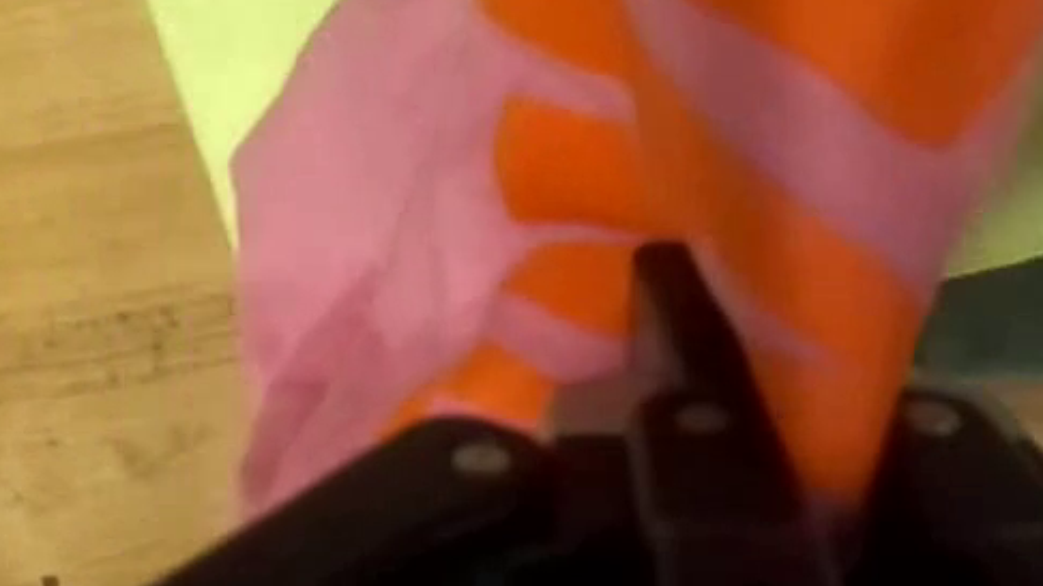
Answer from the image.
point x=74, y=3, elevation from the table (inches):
0
